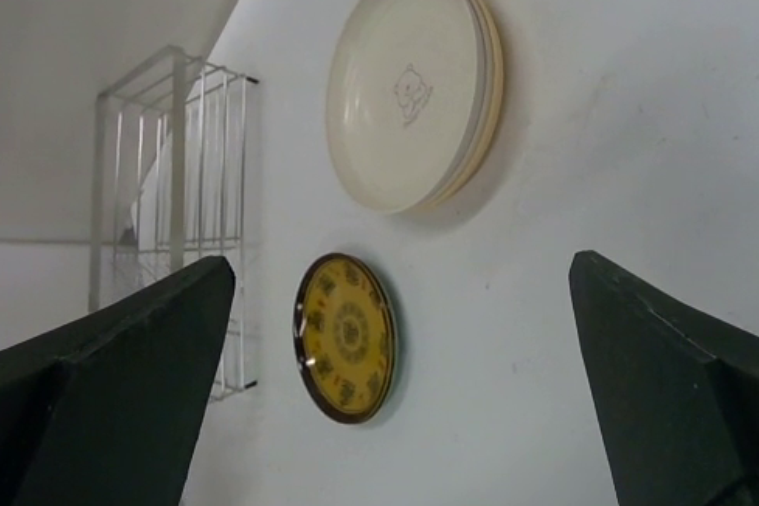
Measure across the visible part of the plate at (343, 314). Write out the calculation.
Actual size ≈ 15.0 cm
Opposite edges: (345, 255), (345, 422)
Apparent size = 422 − 255 = 167 px
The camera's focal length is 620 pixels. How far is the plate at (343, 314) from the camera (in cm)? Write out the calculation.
Depth = focal length × actual size / apparent size = 620 × 15.0 / 167 = 55.7 cm
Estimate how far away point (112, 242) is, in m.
1.10
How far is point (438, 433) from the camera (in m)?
0.48
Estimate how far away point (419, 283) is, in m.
0.51
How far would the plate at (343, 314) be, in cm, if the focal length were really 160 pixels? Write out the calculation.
Depth = focal length × actual size / apparent size = 160 × 15.0 / 167 = 14.4 cm
